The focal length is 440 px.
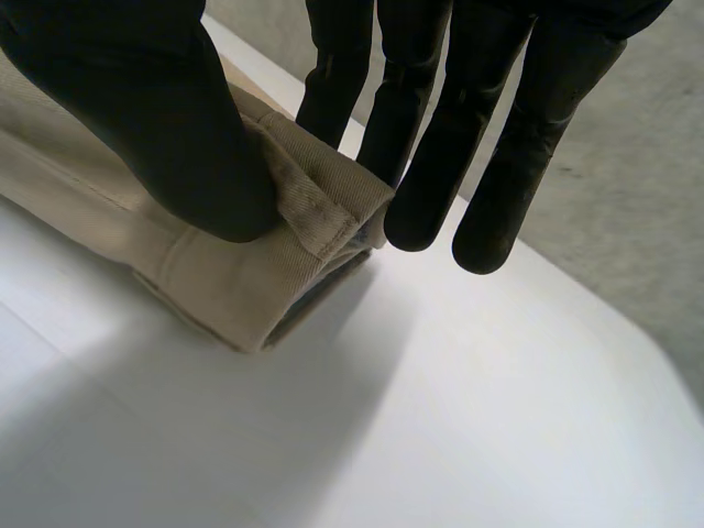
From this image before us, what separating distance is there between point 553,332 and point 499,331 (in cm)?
9.2

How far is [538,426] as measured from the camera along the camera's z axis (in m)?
0.342

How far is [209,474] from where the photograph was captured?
0.189m

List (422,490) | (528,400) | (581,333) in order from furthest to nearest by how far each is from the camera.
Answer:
1. (581,333)
2. (528,400)
3. (422,490)

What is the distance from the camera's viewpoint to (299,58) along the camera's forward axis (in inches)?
24.75

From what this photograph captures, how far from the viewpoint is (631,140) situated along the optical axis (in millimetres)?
524

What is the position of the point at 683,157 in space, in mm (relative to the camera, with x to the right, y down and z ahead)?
(401, -123, 513)

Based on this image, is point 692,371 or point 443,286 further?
point 692,371

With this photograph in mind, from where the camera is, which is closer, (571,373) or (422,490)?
(422,490)

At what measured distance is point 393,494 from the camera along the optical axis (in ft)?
0.752

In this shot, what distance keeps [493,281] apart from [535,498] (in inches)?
9.28

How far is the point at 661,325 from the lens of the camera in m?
0.581

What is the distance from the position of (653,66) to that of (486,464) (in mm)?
489

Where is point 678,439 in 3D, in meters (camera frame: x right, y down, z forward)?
(0.338, 0.184, 0.440)

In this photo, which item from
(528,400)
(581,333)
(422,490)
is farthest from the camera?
(581,333)

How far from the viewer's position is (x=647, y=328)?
0.588 metres

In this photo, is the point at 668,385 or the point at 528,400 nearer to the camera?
the point at 528,400

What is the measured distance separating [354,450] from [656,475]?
30.4 centimetres

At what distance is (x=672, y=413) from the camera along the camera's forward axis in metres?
0.472

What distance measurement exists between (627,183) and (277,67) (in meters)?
0.501

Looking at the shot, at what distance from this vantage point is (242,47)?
62.3 cm

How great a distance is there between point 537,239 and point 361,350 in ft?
1.333

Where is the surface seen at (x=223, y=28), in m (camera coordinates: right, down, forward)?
(-0.186, -0.348, 0.644)
